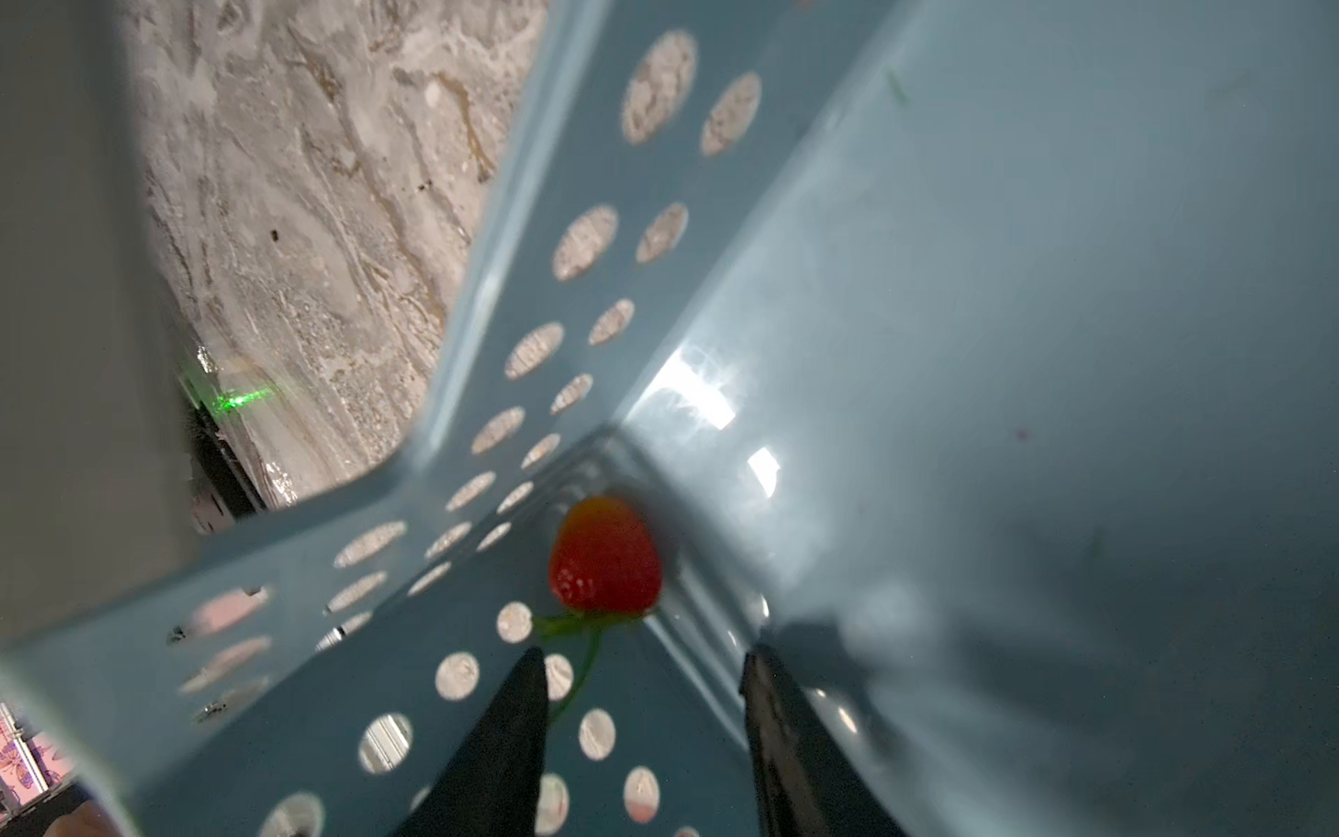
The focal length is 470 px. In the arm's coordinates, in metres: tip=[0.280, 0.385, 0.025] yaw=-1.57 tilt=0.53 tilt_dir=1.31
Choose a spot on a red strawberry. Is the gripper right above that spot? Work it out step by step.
Red strawberry: at (606, 559)
Spot straight below the gripper: (692, 622)
Offset right in the image ≈ -0.013 m
Offset up in the image ≈ 0.021 m
Image right, in the arm's axes = (cos(yaw), sin(yaw)) = (cos(-1.57), sin(-1.57)) = (0.001, -1.000)
Image up, in the arm's axes = (-sin(yaw), cos(yaw)) = (1.000, 0.001)
Move = offset right × image right + offset up × image up = -0.013 × (0.001, -1.000) + 0.021 × (1.000, 0.001) = (0.021, 0.013) m
Target = tip + move = (0.280, 0.385) + (0.021, 0.013) = (0.301, 0.398) m
Length of the move = √(0.021² + 0.013²) = 0.025 m
Lined up (within 0.02 m)? 0.025 ≥ 0.02, so no
